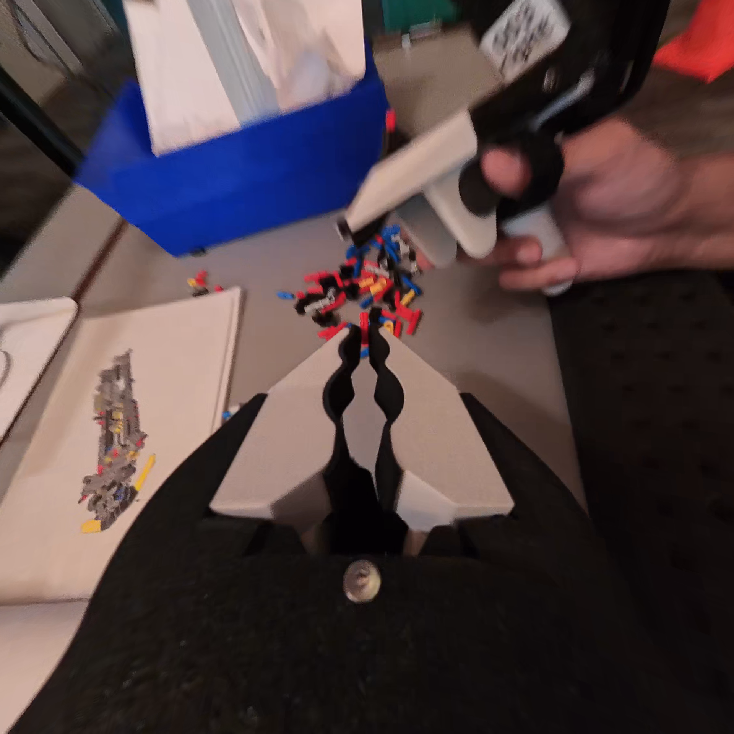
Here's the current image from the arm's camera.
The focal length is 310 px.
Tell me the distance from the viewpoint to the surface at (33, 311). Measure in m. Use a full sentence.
The depth of the surface at (33, 311) is 0.372 metres.
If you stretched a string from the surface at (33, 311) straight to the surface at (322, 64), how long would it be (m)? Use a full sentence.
Taking depth into account, the surface at (33, 311) and the surface at (322, 64) are 0.426 metres apart.
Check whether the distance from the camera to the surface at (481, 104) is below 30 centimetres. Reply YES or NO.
YES
